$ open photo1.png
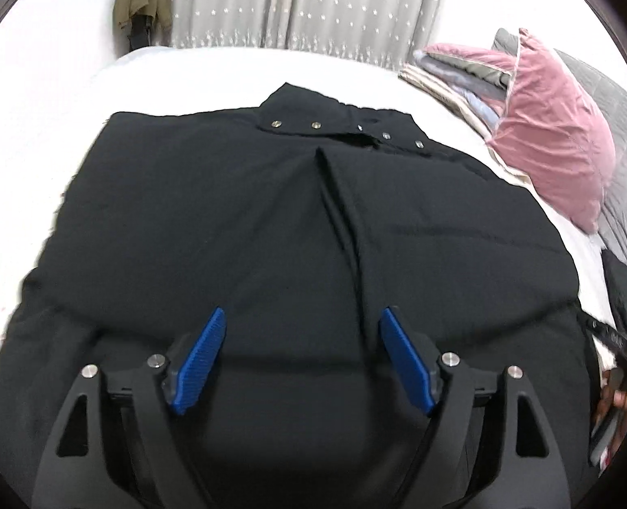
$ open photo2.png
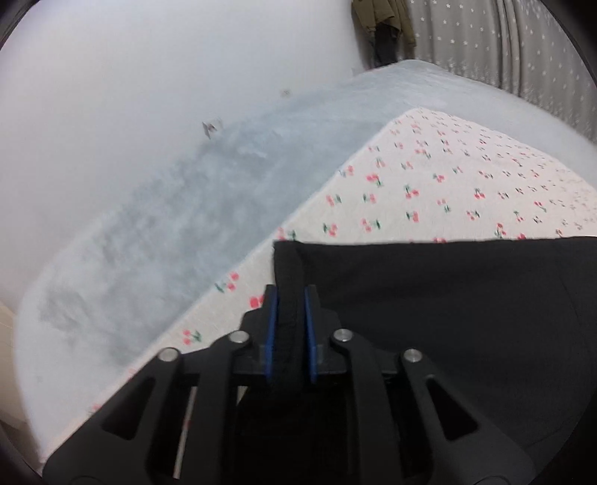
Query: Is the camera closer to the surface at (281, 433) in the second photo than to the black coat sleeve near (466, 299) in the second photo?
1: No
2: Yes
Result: 2: Yes
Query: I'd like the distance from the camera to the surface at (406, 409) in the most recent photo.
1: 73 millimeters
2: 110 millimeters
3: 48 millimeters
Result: 3: 48 millimeters
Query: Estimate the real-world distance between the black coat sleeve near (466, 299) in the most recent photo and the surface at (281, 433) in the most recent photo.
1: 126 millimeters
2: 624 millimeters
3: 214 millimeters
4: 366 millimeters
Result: 1: 126 millimeters
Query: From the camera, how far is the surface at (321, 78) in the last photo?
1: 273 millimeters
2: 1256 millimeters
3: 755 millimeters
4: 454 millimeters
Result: 2: 1256 millimeters
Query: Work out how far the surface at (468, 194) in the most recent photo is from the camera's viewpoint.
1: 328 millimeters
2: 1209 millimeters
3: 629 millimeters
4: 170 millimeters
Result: 4: 170 millimeters
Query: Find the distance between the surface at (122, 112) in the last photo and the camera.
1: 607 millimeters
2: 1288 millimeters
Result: 1: 607 millimeters
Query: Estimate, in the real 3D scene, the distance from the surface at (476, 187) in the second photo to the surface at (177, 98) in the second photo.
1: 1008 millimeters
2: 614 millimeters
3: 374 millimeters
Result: 1: 1008 millimeters
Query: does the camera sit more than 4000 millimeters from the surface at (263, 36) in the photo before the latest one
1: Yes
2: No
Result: 2: No
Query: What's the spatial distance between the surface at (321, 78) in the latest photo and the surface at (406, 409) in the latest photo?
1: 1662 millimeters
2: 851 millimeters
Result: 1: 1662 millimeters
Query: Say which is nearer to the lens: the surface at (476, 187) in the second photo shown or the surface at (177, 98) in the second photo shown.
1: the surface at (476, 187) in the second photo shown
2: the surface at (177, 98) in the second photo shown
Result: 1: the surface at (476, 187) in the second photo shown
